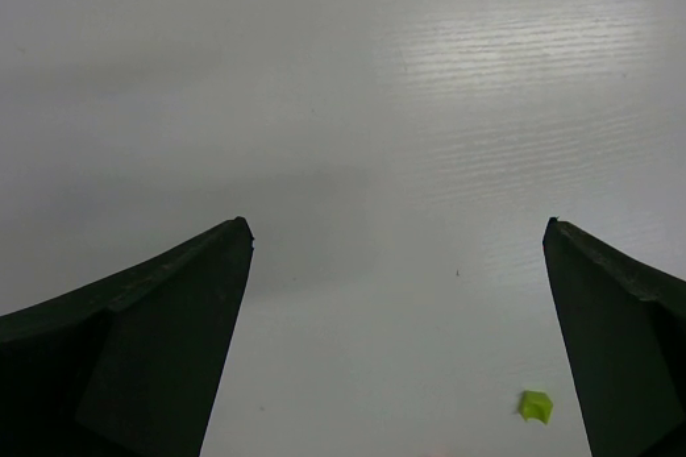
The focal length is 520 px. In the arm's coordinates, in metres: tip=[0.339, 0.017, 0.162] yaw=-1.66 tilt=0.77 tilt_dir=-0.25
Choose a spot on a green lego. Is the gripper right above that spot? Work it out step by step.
Green lego: at (535, 406)
Spot straight below the gripper: (364, 169)
Error right in the image ~ 0.111 m
Error up in the image ~ -0.164 m
Image right, in the arm's axes = (cos(yaw), sin(yaw)) = (cos(-1.66), sin(-1.66)) = (-0.089, -0.996)
Image up, in the arm's axes = (-sin(yaw), cos(yaw)) = (0.996, -0.089)
Move = error right * image right + error up * image up = 0.111 * (-0.089, -0.996) + (-0.164) * (0.996, -0.089) = (-0.173, -0.096) m
Target = tip + move = (0.339, 0.017) + (-0.173, -0.096) = (0.166, -0.079) m
Length of the move = sqrt((-0.173)**2 + (-0.096)**2) = 0.198 m
Lined up (within 0.02 m)? 0.198 >= 0.02, so no
